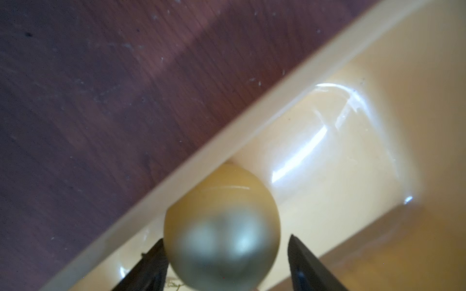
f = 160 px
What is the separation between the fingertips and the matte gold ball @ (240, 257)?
1.7 centimetres in a straight line.

